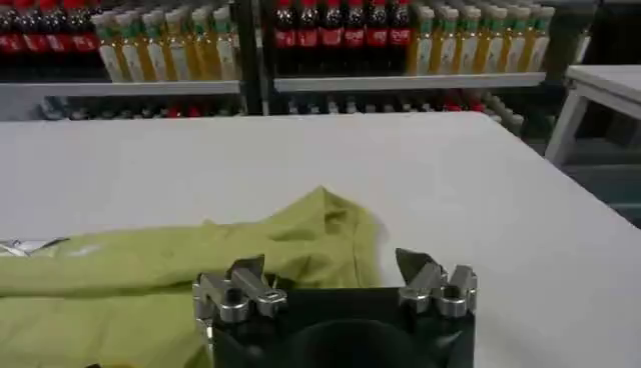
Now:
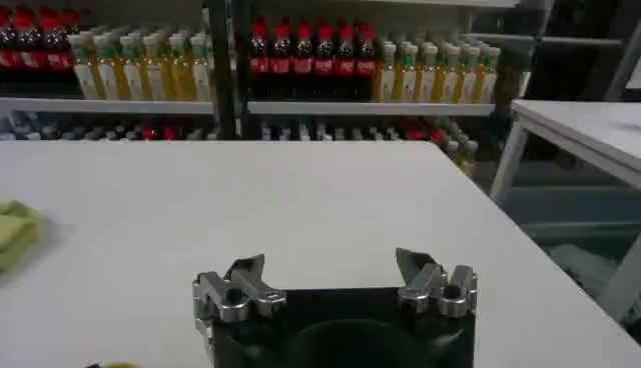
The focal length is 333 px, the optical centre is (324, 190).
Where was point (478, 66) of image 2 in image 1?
[527, 30]
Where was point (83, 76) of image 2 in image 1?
[108, 58]
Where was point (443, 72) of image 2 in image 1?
[486, 38]
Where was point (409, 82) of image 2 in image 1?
[448, 51]
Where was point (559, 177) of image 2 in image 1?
[610, 155]
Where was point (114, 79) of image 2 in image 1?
[138, 60]
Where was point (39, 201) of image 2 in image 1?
[59, 182]
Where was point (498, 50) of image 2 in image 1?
[551, 10]
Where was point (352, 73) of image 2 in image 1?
[384, 43]
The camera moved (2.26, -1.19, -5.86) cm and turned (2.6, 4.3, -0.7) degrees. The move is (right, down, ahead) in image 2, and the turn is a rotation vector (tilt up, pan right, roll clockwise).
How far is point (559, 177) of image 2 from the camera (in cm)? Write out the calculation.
In image 1: (610, 155)
Lens distortion: small
Without the rotation = (610, 155) rotated by (-2.6, -4.3, 0.7) degrees = (569, 175)
Shift in x = 569 - 559 = 10 px
Pixels from centre = 569 - 324 = 245 px
Depth = (focal length * move right - pixels from centre * move ahead) / shift = (333 * 2.26 - 245 * (-5.86)) / 10 = (752.58 - (-1435.7)) / 10 = 2188.28 / 10 = 218.8 cm
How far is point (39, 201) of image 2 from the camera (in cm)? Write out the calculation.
In image 1: (59, 182)
Lens distortion: small
Without the rotation = (59, 182) rotated by (-2.6, -4.3, 0.7) degrees = (16, 193)
Shift in x = 16 - 39 = -23 px
Pixels from centre = 16 - 324 = -308 px
Depth = (focal length * move right - pixels from centre * move ahead) / shift = (333 * 2.26 - (-308) * (-5.86)) / (-23) = (752.58 - 1804.88) / (-23) = -1052.3 / (-23) = 45.8 cm
